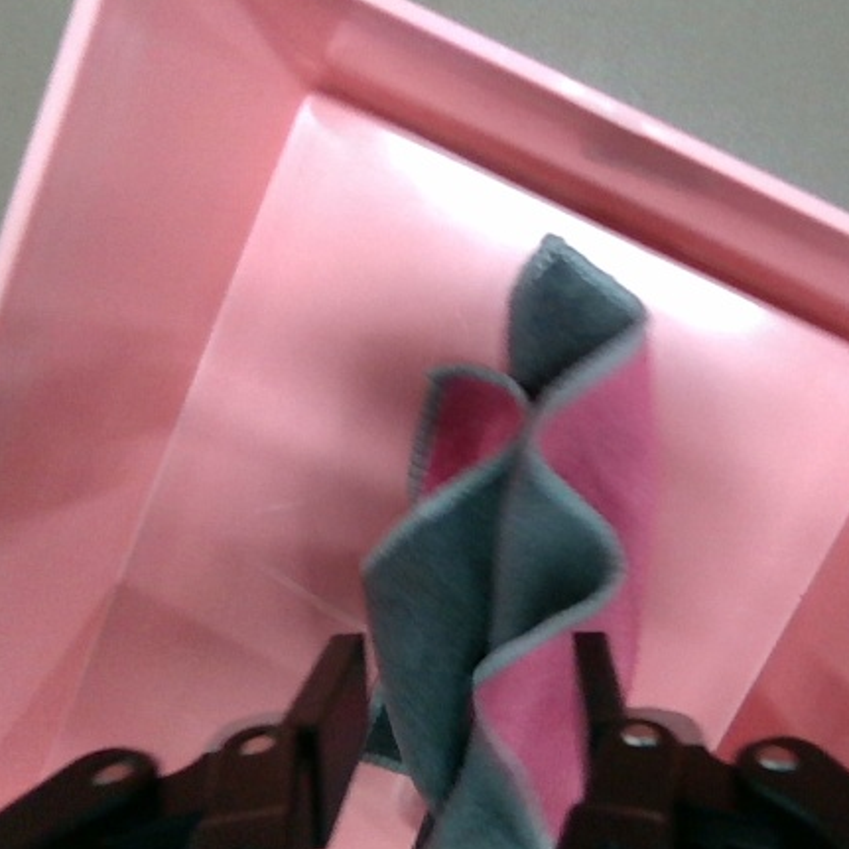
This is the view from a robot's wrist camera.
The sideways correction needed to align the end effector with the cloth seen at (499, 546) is 5mm right.
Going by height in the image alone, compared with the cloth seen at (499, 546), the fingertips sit lower.
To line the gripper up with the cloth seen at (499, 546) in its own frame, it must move 13mm up.
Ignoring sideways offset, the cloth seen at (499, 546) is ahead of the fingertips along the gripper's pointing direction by 42mm.
